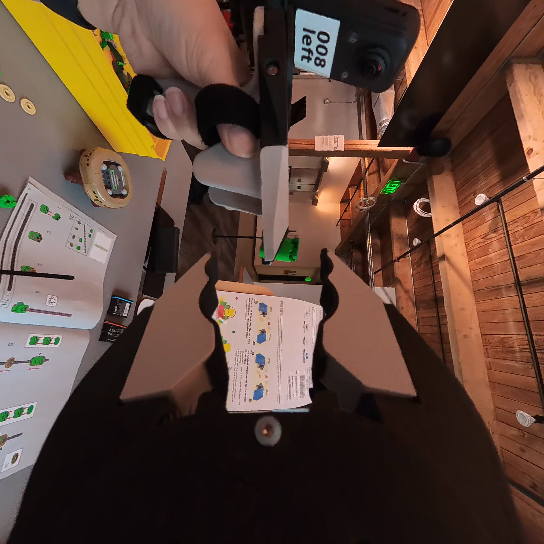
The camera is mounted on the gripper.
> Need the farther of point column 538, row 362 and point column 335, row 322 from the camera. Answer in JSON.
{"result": "point column 538, row 362"}
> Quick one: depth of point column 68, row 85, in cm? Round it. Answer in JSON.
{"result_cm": 36}
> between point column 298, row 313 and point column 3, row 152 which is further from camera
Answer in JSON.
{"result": "point column 298, row 313"}
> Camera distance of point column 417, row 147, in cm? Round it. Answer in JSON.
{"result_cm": 311}
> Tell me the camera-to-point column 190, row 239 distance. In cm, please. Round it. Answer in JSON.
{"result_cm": 262}
